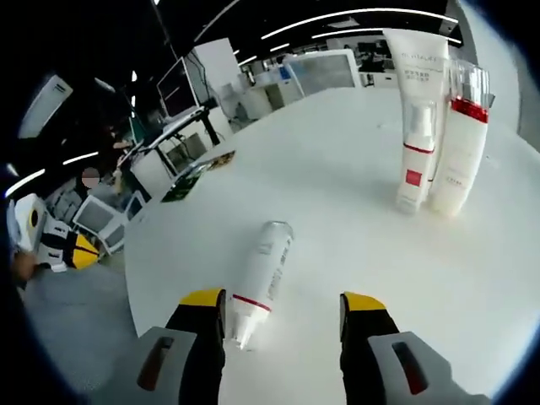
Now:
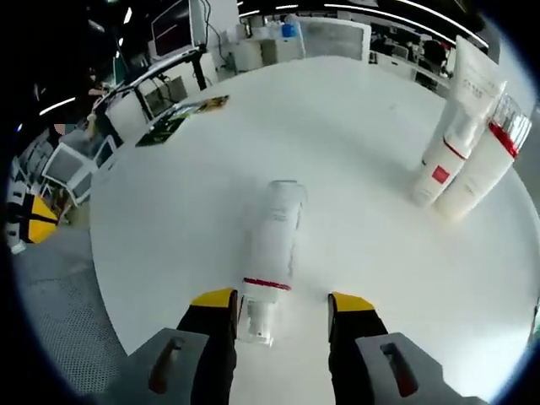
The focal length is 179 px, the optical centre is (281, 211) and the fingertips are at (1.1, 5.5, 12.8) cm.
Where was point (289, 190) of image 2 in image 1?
[276, 229]
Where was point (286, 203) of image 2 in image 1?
[272, 240]
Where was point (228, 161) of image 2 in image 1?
[236, 210]
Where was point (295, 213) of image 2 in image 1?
[281, 247]
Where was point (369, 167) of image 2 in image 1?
[355, 192]
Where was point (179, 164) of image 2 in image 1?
[197, 216]
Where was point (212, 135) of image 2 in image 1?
[222, 189]
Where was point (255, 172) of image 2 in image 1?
[257, 216]
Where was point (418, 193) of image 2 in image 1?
[400, 203]
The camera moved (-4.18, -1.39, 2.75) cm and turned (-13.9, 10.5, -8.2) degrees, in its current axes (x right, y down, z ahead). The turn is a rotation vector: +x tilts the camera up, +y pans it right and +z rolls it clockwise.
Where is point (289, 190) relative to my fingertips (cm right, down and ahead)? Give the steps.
Same point in image 1: (276, 229)
Lens distortion: small
Corrected for the turn = (276, 229) rotated by (13.9, -10.5, 8.2) degrees = (243, 182)
Disparity in x = 243 − 289 = -46 px
Pixels from centre = 243 − 281 = -38 px
Depth = (focal length × move right − pixels from centre × move ahead) / disparity = (179 × (-4.18) − (-38) × 2.75) / (-46) = (-748.22 − (-104.5)) / (-46) = -643.72 / (-46) = 14.0 cm
Right of the camera = (x − centre x) × depth / focal length = (289 − 281) × 14.0 / 179 = 0.6 cm
Down from the camera = (y − centre y) × depth / focal length = (190 − 211) × 14.0 / 179 = -1.6 cm
Offset = (right, down, depth) − fingertips = (0.6, -1.6, 14.0) − (1.1, 5.5, 12.8) = (-0.5, -7.1, 1.2) cm
Is that point where the fingertips would close? no
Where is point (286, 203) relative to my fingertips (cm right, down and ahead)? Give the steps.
Same point in image 1: (272, 240)
Lens distortion: small
Corrected for the turn = (272, 240) rotated by (13.9, -10.5, 8.2) degrees = (238, 193)
Disparity in x = 238 − 286 = -48 px
Pixels from centre = 238 − 281 = -43 px
Depth = (focal length × move right − pixels from centre × move ahead) / disparity = (179 × (-4.18) − (-43) × 2.75) / (-48) = (-748.22 − (-118.25)) / (-48) = -629.97 / (-48) = 13.1 cm
Right of the camera = (x − centre x) × depth / focal length = (286 − 281) × 13.1 / 179 = 0.4 cm
Down from the camera = (y − centre y) × depth / focal length = (203 − 211) × 13.1 / 179 = -0.6 cm
Offset = (right, down, depth) − fingertips = (0.4, -0.6, 13.1) − (1.1, 5.5, 12.8) = (-0.7, -6.1, 0.3) cm
Is that point where the fingertips would close? no
